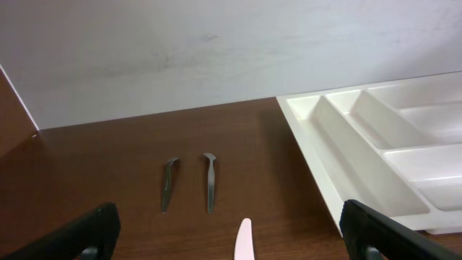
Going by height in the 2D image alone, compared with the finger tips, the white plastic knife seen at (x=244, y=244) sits lower.
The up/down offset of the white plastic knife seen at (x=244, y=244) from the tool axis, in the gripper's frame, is 162 mm down.
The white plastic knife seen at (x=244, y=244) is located 197 mm from the end effector's fingertips.
